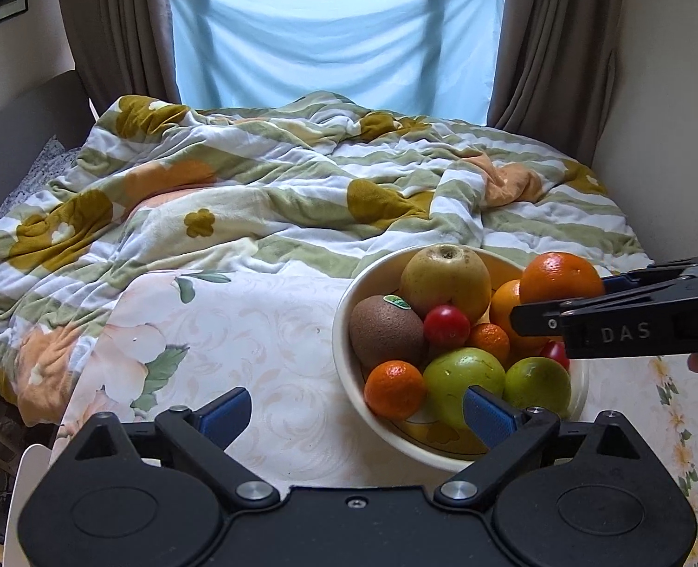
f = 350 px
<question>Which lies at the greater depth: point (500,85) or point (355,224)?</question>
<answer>point (500,85)</answer>
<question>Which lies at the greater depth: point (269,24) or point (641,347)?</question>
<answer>point (269,24)</answer>
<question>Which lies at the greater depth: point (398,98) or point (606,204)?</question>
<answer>point (398,98)</answer>
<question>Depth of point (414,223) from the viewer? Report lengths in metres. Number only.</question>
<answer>0.585</answer>
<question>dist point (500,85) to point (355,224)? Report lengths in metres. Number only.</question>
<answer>0.962</answer>
